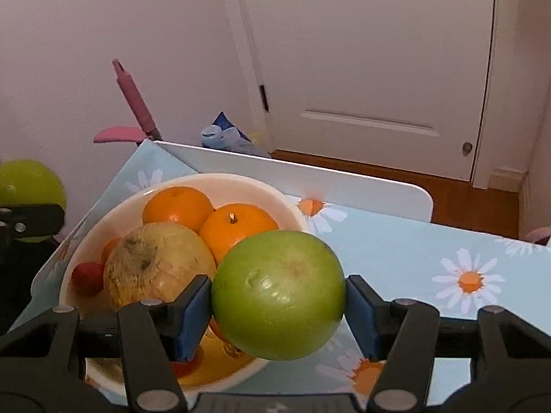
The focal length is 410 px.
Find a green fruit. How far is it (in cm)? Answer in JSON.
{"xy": [280, 283], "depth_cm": 12.2}
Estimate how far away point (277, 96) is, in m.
1.42
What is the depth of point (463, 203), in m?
1.28
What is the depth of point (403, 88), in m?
1.18
